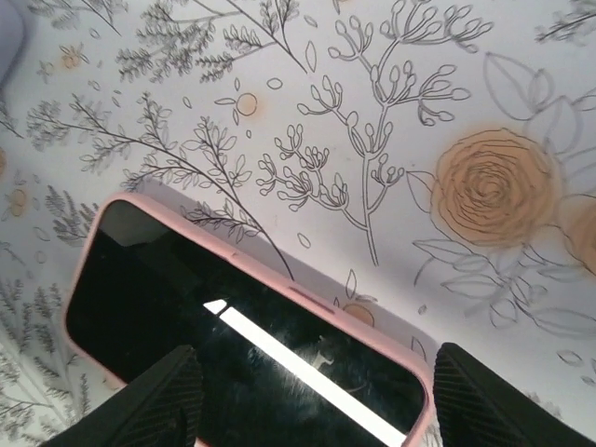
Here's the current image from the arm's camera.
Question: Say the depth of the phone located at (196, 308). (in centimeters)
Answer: roughly 15.7 cm

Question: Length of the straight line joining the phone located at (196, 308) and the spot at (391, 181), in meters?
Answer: roughly 0.089 m

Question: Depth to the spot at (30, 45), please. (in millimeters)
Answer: roughly 199 mm

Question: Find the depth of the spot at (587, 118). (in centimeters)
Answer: roughly 12.1 cm

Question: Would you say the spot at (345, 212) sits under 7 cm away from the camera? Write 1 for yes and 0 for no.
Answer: 0

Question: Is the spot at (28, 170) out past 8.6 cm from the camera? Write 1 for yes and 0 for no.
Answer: 1

